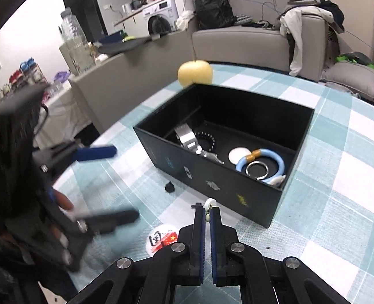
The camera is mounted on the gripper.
Tell me if the black box at pixel (260, 208) is farther away than the spot at pixel (176, 38).
Answer: Nope
I want to know how far the spot at pixel (241, 70) is from the camera. I need it in millimetres.
Answer: Looks like 435 mm.
How far are the black box at pixel (260, 208) and the spot at pixel (246, 47) from each other? I need it in millimetres.
Answer: That's roughly 1400 mm.
